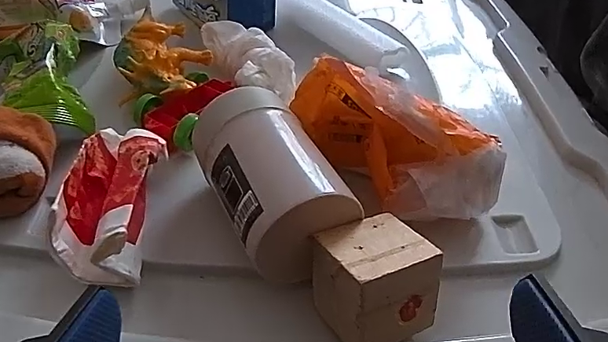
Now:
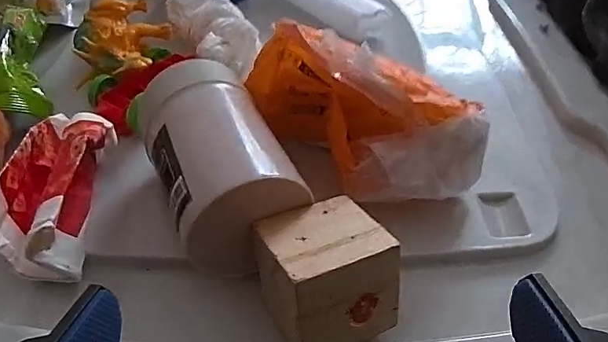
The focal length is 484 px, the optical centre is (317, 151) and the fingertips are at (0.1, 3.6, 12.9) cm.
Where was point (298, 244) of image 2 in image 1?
[357, 252]
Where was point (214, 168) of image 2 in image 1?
[280, 185]
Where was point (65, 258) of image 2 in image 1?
[127, 263]
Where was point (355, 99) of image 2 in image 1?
[395, 130]
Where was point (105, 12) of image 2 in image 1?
[146, 34]
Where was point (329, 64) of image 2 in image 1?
[373, 98]
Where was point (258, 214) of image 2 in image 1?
[318, 226]
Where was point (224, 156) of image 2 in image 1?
[288, 174]
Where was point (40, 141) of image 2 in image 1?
[92, 153]
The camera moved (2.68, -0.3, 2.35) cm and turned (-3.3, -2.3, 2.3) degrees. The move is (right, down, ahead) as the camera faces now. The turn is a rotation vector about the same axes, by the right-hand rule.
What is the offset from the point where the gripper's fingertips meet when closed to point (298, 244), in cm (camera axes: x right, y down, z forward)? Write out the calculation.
Match in image 1: (357, 252)
Lens distortion: small
Corrected for the turn = (357, 252) rotated by (3.3, 2.3, -2.3) degrees = (380, 222)
Shift in x = 380 - 298 = 82 px
Pixels from centre = 380 - 317 = 63 px
Depth = (focal length · move right - pixels from centre · move ahead) / shift = (484 · 2.68 - 63 · 2.35) / 82 = (1297.12 - 148.05) / 82 = 1149.07 / 82 = 14.0 cm
Right of the camera = (x - centre x) · depth / focal length = (298 - 317) · 14.0 / 484 = -0.5 cm
Down from the camera = (y - centre y) · depth / focal length = (244 - 151) · 14.0 / 484 = 2.7 cm
Offset = (right, down, depth) - fingertips = (-0.5, 2.7, 14.0) - (0.1, 3.6, 12.9) = (-0.6, -0.9, 1.1) cm
Between the fingers? maybe
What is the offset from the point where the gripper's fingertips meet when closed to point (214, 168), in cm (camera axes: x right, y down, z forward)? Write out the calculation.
Match in image 1: (280, 185)
Lens distortion: small
Corrected for the turn = (280, 185) rotated by (3.3, 2.3, -2.3) degrees = (300, 158)
Shift in x = 300 - 214 = 86 px
Pixels from centre = 300 - 317 = -17 px
Depth = (focal length · move right - pixels from centre · move ahead) / shift = (484 · 2.68 - (-17) · 2.35) / 86 = (1297.12 - (-39.95)) / 86 = 1337.07 / 86 = 15.5 cm
Right of the camera = (x - centre x) · depth / focal length = (214 - 317) · 15.5 / 484 = -3.3 cm
Down from the camera = (y - centre y) · depth / focal length = (168 - 151) · 15.5 / 484 = 0.5 cm
Offset = (right, down, depth) - fingertips = (-3.3, 0.5, 15.5) - (0.1, 3.6, 12.9) = (-3.4, -3.1, 2.6) cm
Between the fingers? no
